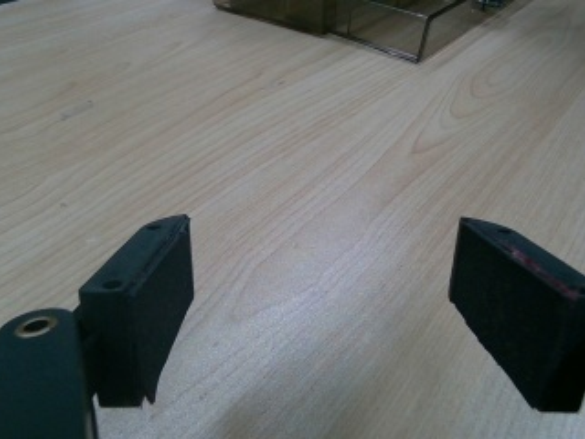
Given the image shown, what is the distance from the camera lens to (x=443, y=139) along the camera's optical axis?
0.214m

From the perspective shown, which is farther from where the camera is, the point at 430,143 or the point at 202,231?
the point at 430,143

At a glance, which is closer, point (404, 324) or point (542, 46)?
point (404, 324)

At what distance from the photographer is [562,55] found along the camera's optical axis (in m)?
0.289

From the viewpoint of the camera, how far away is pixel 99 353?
66mm

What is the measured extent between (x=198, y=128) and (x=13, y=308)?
0.127 m

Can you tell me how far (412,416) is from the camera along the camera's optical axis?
0.115 metres

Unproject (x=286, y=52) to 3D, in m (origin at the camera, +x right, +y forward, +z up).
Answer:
(-0.005, 0.297, 0.126)

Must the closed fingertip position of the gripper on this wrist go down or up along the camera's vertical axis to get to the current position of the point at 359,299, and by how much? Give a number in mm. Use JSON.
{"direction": "down", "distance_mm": 21}

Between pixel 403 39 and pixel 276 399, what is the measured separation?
0.851 ft

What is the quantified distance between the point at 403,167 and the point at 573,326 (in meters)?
0.139

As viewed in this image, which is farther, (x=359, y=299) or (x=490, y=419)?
(x=359, y=299)

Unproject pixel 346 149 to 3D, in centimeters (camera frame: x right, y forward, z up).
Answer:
(2.8, 20.9, 3.7)

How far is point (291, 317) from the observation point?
0.137 metres

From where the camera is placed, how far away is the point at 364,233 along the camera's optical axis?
0.544 feet

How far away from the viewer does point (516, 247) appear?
8.0cm

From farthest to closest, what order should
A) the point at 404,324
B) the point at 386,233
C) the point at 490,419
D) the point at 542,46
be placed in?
the point at 542,46 → the point at 386,233 → the point at 404,324 → the point at 490,419

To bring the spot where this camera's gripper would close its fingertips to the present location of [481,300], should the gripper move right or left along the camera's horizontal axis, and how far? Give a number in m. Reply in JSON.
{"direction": "right", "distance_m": 0.035}

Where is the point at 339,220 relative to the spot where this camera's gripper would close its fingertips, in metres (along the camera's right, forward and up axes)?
(0.013, 0.057, 0.007)

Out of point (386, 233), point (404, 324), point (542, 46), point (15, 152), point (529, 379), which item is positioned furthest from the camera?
point (542, 46)

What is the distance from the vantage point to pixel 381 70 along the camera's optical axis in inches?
10.81

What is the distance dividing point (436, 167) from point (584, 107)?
11.7 cm

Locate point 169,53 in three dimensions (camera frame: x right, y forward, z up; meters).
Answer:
(-0.093, 0.297, 0.125)

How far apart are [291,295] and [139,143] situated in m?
0.127

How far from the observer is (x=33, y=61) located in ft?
0.956

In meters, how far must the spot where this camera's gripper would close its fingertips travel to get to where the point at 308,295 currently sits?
0.036

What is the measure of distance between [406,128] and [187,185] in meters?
0.124
